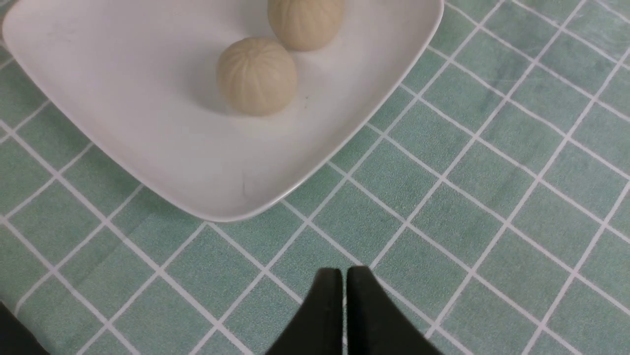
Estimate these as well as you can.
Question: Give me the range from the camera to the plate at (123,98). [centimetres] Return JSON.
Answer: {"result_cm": 30.4}

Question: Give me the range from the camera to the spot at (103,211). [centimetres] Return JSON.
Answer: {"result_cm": 28.1}

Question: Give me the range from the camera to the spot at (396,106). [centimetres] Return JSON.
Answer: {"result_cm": 31.1}

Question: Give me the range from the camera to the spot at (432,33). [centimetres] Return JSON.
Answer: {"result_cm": 30.3}

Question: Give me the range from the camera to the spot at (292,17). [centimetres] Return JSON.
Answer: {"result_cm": 29.1}

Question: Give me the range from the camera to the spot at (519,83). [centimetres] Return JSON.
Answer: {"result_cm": 32.0}

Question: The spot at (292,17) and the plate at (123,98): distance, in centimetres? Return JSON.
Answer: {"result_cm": 12.6}

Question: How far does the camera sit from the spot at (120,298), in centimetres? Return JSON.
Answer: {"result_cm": 26.2}

